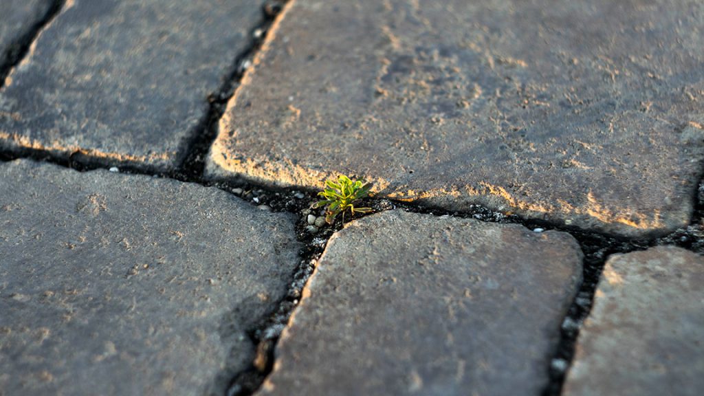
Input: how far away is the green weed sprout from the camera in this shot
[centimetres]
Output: 36.0
